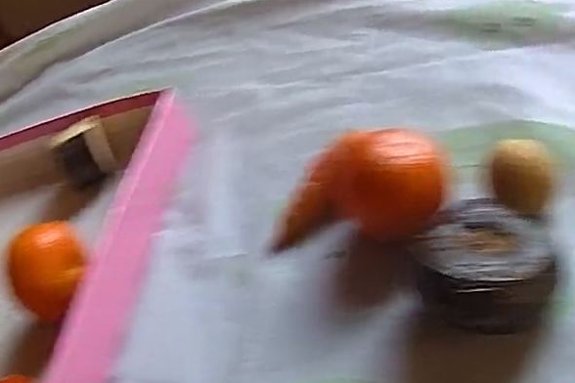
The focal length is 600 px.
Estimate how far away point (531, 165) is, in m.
0.190
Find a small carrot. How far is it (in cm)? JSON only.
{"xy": [303, 207], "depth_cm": 22.6}
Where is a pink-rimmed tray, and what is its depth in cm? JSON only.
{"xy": [93, 339], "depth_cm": 20.0}
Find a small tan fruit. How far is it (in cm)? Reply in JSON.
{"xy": [520, 173], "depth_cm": 19.0}
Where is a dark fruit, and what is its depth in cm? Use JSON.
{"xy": [484, 273], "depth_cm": 15.9}
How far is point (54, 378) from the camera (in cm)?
17.5
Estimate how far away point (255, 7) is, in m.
0.361
